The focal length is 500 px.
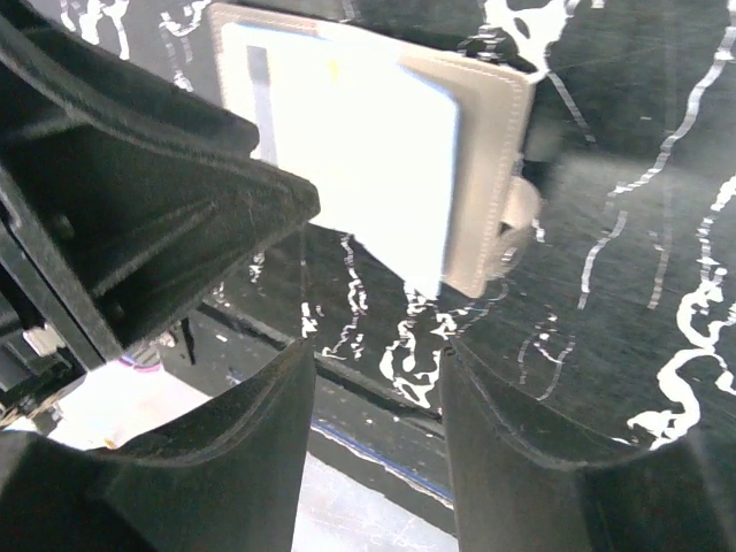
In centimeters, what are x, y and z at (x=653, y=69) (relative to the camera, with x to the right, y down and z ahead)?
(9.7, -7.0, 16.5)

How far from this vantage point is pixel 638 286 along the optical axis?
0.693 ft

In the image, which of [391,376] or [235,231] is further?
[391,376]

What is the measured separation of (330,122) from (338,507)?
416 millimetres

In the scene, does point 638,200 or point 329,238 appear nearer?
point 638,200

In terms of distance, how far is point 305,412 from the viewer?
129 millimetres

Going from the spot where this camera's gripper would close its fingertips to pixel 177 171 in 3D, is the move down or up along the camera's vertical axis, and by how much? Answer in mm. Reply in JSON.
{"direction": "up", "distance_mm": 48}

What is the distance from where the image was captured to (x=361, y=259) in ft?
0.950

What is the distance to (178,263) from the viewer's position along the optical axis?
14.8 centimetres

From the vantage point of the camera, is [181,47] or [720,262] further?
[181,47]

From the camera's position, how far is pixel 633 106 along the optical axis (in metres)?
0.174

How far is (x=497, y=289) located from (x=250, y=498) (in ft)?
0.636

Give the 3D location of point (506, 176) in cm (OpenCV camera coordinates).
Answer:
(5.7, -4.1, 20.5)

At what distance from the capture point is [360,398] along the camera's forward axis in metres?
0.379

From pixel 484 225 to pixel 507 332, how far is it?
0.073 meters

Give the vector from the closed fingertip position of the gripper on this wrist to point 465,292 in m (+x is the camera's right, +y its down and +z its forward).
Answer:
(0.046, -0.012, 0.095)

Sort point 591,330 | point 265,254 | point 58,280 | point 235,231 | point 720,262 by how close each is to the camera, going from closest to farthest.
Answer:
1. point 58,280
2. point 235,231
3. point 720,262
4. point 591,330
5. point 265,254

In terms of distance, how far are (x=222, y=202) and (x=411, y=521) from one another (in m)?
0.392

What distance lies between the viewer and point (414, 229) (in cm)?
23.9

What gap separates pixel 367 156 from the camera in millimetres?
232

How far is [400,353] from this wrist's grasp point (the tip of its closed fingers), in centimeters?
17.5

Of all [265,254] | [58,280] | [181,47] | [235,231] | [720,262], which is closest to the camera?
[58,280]

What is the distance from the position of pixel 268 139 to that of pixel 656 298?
196 millimetres

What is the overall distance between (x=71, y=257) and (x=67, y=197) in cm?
1.5

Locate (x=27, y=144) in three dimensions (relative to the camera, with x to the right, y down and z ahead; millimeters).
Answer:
(-71, -27, 105)

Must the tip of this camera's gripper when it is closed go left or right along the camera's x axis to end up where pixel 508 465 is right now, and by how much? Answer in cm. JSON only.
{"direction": "right", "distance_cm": 1.8}

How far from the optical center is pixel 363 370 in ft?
1.152
